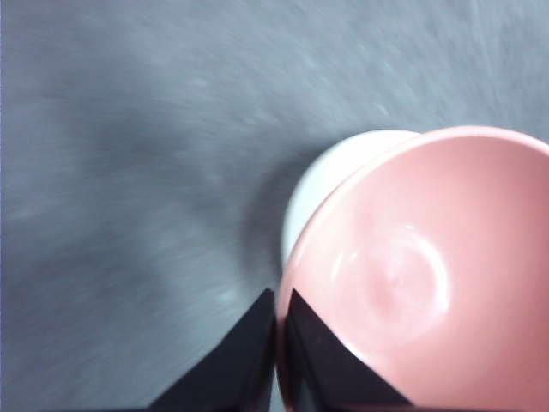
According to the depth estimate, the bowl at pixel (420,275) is 0.166m from the camera.
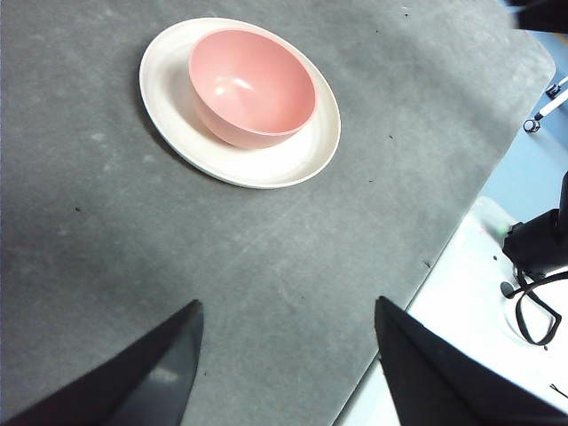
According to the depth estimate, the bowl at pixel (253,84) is 0.418m from the camera.
